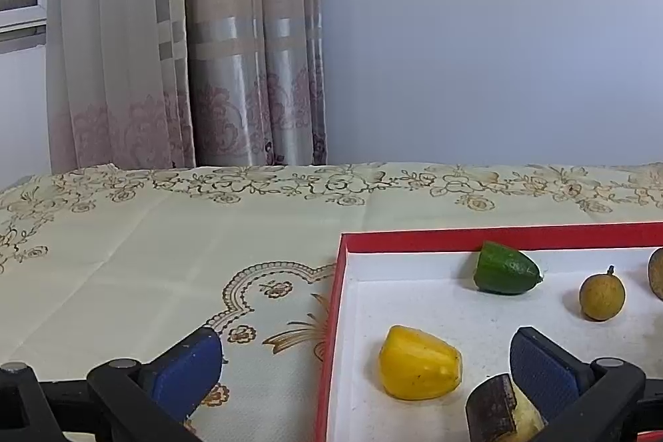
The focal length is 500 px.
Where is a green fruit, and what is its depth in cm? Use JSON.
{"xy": [502, 271], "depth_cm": 30.2}
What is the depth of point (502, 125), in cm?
112.9
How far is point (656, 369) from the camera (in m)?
0.233
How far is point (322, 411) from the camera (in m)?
0.185
